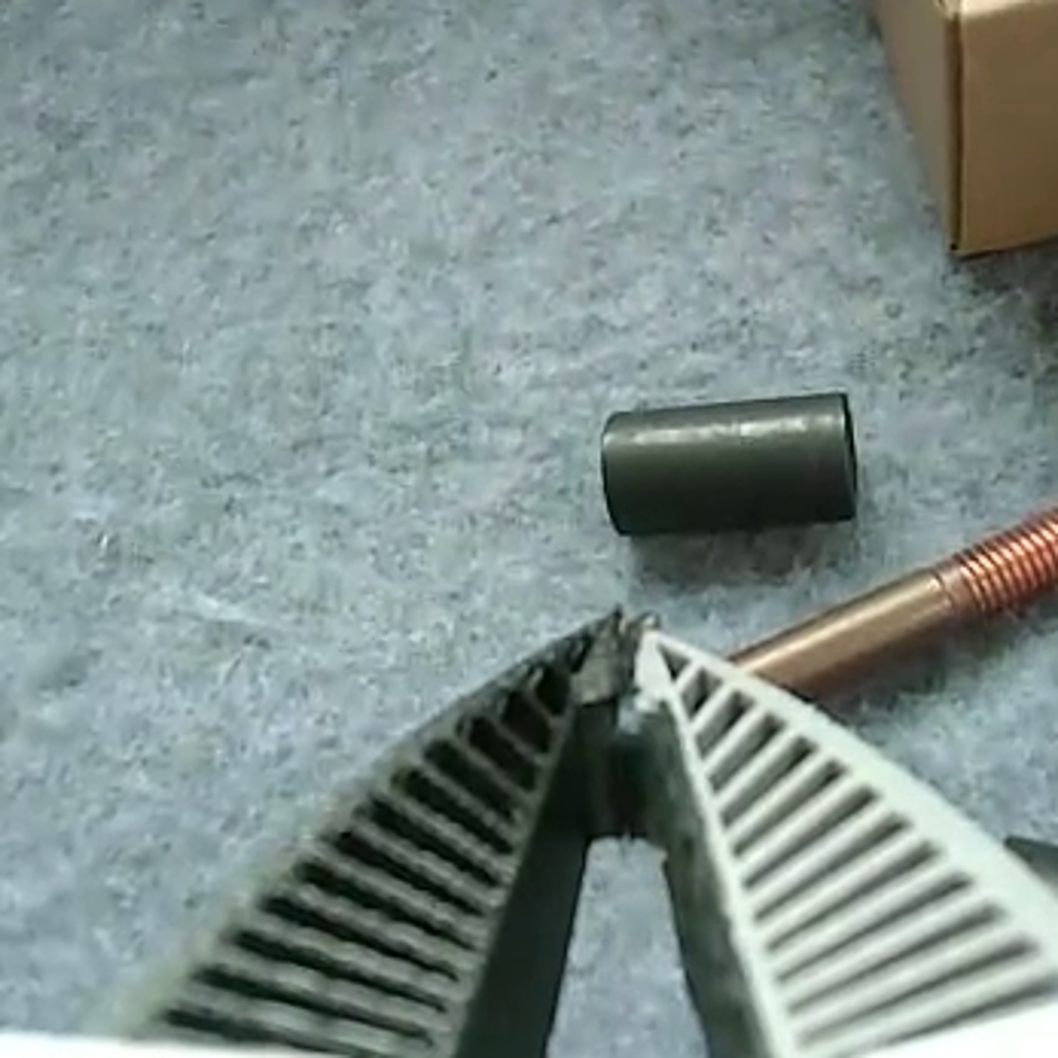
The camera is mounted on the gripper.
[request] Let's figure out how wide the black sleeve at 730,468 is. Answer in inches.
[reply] 0.7 inches
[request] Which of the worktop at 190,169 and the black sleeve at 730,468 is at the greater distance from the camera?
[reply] the worktop
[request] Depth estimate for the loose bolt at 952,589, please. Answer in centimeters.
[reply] 18.0 centimeters
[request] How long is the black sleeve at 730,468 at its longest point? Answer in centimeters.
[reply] 3.5 centimeters
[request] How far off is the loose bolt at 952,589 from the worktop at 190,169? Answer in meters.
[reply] 0.162 meters
